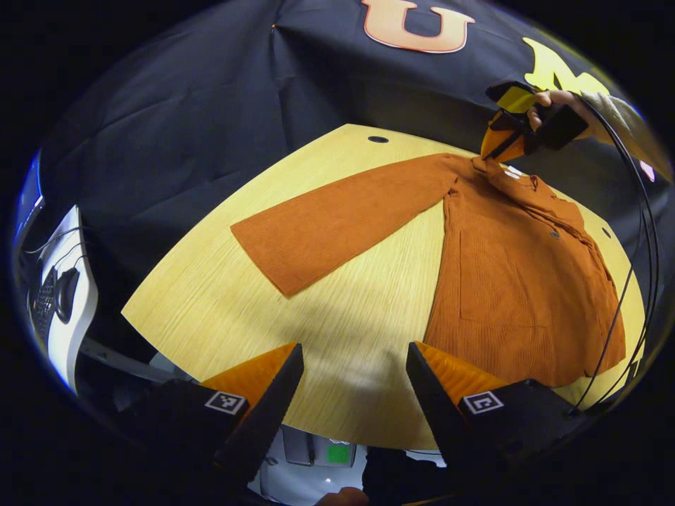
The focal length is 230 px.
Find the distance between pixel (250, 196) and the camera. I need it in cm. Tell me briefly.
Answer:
Along the camera's viewing axis, pixel (250, 196) is 29.8 centimeters out.
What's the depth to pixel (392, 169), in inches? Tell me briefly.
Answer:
Seen from the camera, pixel (392, 169) lies at a depth of 14.3 inches.
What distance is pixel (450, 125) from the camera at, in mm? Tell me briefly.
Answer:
In this image, the depth of pixel (450, 125) is roughly 475 millimeters.
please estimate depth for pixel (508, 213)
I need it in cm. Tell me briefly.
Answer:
The range from the camera to pixel (508, 213) is 29.9 centimeters.
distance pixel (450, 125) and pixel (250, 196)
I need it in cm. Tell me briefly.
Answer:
The 3D distance between pixel (450, 125) and pixel (250, 196) comes to 56.3 centimeters.
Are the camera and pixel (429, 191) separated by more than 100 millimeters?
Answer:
yes
